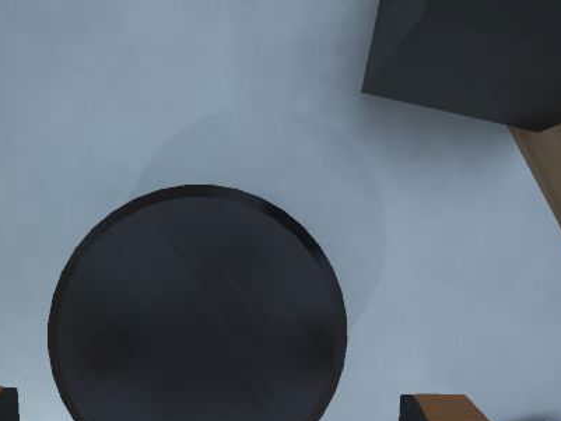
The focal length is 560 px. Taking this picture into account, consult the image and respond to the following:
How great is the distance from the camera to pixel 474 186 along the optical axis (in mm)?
201

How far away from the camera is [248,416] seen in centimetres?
15.3

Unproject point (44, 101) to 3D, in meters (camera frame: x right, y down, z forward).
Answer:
(-0.080, -0.037, 0.190)

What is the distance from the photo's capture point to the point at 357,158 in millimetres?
198

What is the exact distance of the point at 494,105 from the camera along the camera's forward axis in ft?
0.61

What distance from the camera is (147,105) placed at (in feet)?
0.63

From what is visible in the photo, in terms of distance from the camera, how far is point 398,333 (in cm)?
19.4

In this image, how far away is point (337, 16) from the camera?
0.660 ft

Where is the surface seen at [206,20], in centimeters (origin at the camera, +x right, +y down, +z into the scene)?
(-2.6, -6.6, 19.7)

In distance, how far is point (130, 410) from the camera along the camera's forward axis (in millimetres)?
150

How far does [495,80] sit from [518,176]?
50 millimetres

